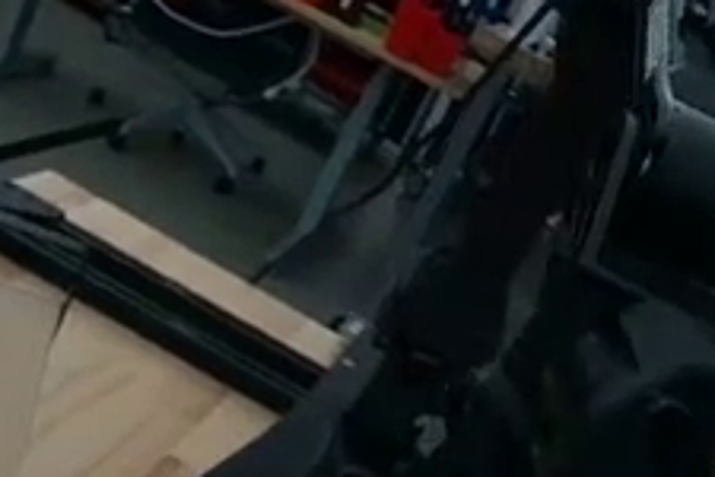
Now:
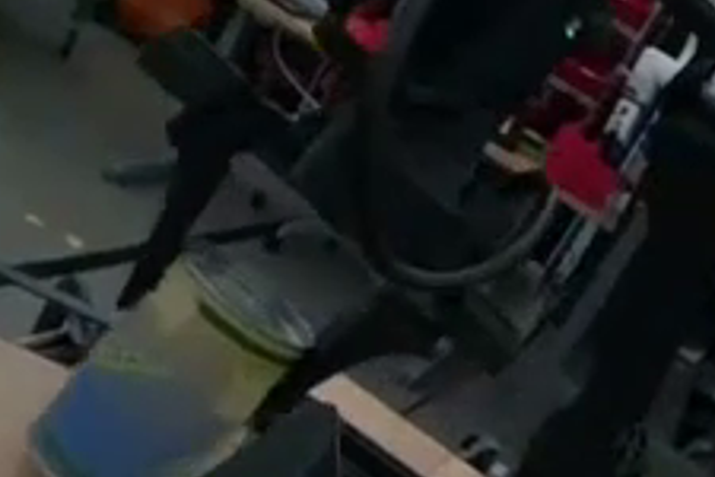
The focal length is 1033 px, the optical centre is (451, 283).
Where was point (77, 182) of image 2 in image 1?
out of view
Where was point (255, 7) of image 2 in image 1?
out of view
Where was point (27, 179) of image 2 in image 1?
out of view
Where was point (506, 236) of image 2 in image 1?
moved
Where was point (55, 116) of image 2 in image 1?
out of view
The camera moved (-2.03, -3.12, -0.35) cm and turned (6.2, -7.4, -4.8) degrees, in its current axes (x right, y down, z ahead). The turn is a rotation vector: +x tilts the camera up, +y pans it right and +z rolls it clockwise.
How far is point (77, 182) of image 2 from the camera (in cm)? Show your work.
Same point in image 1: out of view, so can't triangulate
Estimated depth ≈ 344.5 cm
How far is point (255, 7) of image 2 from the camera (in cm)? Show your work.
Same point in image 1: out of view, so can't triangulate
Estimated depth ≈ 348.2 cm
